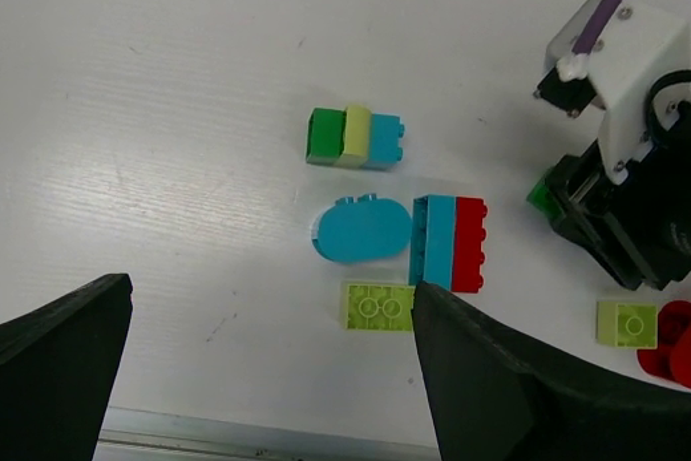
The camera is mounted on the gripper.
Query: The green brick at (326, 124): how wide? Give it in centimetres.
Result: About 2.1 cm
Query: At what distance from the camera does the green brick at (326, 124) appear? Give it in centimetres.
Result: About 33.6 cm
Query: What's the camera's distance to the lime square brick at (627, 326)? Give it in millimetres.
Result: About 362 mm
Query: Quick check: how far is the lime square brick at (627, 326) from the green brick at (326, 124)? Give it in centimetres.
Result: About 25.4 cm
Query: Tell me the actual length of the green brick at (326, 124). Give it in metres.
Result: About 0.035 m
